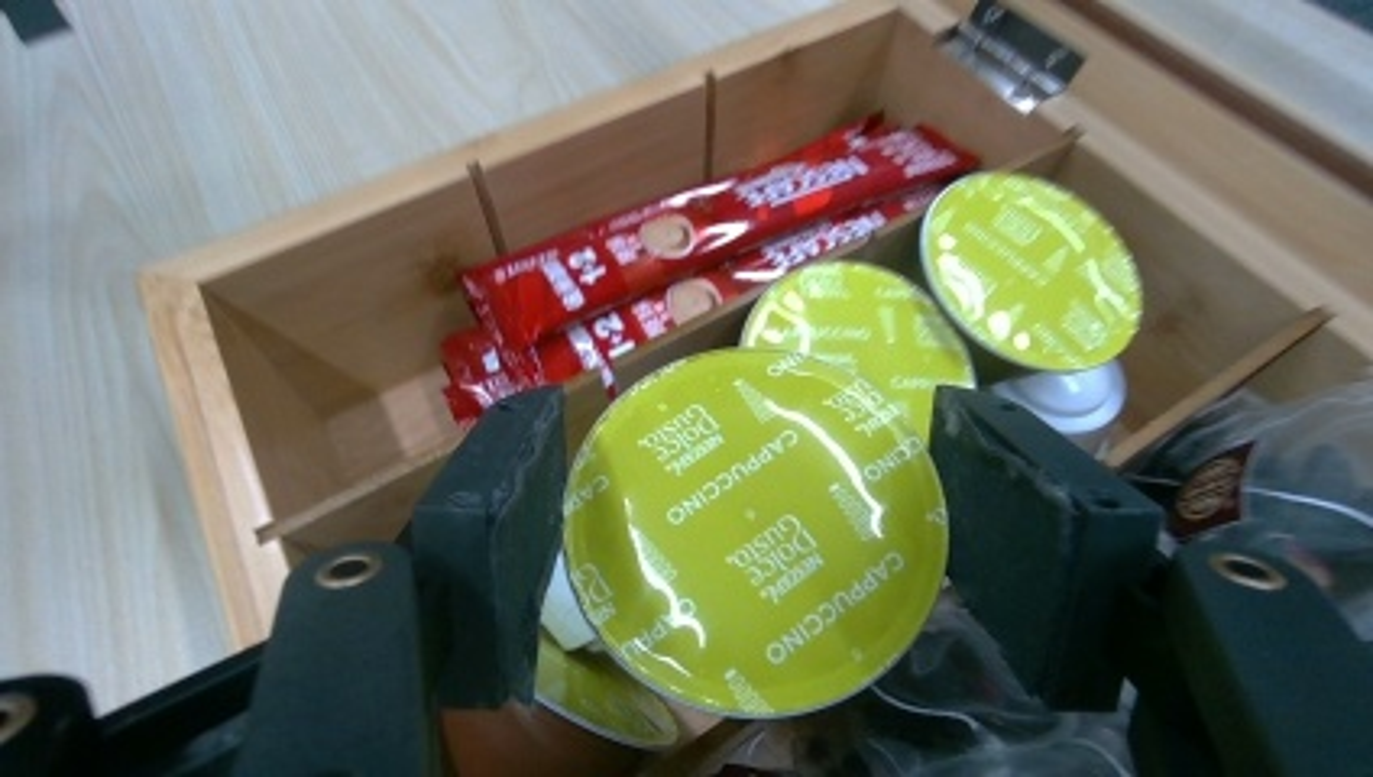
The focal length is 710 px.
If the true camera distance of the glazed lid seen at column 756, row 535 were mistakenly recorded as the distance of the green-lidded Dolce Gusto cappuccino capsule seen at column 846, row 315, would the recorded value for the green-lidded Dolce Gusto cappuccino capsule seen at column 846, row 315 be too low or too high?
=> Too low.
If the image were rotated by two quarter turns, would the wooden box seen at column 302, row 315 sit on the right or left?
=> Right.
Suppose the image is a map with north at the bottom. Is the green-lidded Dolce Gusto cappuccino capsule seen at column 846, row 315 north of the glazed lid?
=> No.
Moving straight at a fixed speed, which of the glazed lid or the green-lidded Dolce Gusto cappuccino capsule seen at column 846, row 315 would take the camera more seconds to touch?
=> The green-lidded Dolce Gusto cappuccino capsule.
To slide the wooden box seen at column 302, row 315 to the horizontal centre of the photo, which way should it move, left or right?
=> Right.
